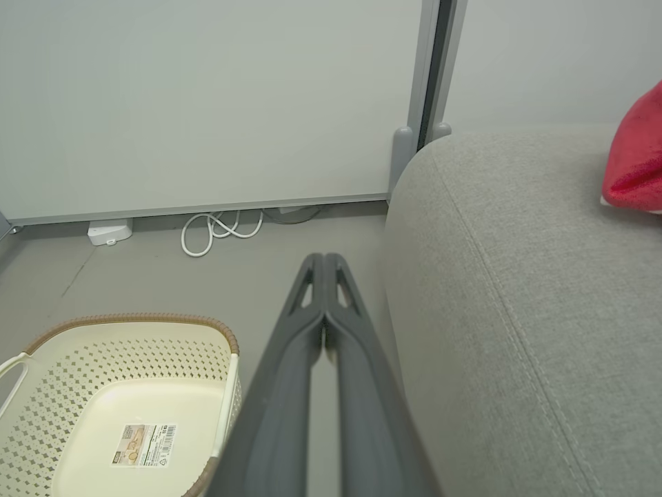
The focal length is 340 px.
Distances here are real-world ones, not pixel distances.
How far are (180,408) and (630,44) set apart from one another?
39.84 inches

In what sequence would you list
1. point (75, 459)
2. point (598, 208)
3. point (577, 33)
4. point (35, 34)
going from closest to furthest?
1. point (598, 208)
2. point (75, 459)
3. point (35, 34)
4. point (577, 33)

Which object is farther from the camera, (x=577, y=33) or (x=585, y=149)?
(x=577, y=33)

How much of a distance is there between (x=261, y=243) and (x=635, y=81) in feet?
2.81

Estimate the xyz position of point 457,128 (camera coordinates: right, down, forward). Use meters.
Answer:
(0.265, -0.252, 0.706)

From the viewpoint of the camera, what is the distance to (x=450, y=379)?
26.9 cm

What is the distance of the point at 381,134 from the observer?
695mm

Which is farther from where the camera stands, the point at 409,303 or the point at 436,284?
the point at 409,303

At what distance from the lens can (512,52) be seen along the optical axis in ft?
1.98

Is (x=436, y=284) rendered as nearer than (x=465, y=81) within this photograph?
Yes

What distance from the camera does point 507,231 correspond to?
0.28m

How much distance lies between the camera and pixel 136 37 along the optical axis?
0.54 meters

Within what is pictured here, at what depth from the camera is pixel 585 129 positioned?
404 mm

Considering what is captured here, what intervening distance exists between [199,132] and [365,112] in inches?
13.00

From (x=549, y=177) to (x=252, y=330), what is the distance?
1.681ft

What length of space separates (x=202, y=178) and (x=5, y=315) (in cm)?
48.3

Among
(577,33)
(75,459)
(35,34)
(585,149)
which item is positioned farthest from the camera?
(577,33)

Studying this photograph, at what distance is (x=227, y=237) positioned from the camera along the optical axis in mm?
816

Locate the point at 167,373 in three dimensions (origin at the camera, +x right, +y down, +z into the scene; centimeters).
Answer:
(-25.8, 19.7, 52.4)

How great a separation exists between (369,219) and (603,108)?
0.55 metres

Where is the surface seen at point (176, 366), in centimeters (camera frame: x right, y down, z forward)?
(-23.8, 18.1, 51.4)

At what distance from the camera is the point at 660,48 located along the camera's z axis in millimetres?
607

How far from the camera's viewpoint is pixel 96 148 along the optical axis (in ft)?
2.17
